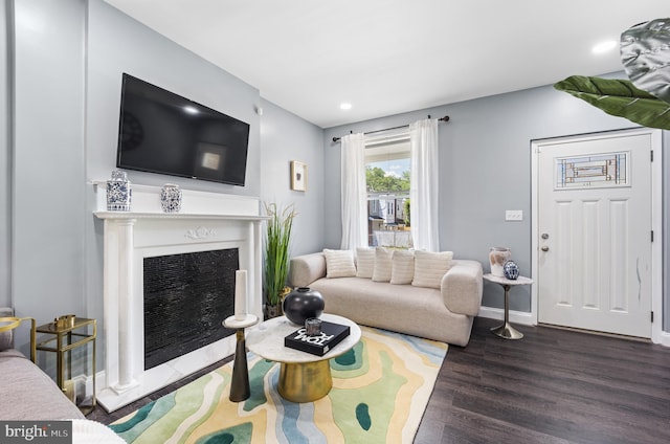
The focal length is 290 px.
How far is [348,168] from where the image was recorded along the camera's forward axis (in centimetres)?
407

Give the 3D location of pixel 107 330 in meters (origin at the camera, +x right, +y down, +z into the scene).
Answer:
(-1.45, 0.69, 1.83)

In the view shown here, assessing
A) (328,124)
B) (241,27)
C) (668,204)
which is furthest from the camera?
(328,124)

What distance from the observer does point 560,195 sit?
3.00 metres

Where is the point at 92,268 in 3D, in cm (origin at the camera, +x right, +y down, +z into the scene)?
(-154, 30, 183)

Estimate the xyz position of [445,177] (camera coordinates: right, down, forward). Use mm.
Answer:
(1361, -548, 3535)

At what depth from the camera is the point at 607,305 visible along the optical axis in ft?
9.23

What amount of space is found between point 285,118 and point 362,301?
2450 mm

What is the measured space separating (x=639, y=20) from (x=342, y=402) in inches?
130

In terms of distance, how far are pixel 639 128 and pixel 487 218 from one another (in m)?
1.52

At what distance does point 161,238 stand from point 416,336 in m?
2.38

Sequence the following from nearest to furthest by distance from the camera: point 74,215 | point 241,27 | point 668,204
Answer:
point 74,215, point 241,27, point 668,204

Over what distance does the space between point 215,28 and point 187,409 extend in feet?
8.52

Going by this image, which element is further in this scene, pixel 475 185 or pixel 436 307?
pixel 475 185

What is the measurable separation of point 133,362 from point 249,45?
8.23 ft

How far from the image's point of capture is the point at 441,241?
11.7 ft

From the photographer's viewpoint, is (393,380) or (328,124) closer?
(393,380)

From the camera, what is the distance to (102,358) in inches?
73.9

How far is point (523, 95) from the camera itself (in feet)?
10.3

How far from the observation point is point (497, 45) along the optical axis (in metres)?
2.36

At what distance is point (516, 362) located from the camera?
2.27 meters

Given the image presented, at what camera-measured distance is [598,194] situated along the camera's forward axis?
9.32ft
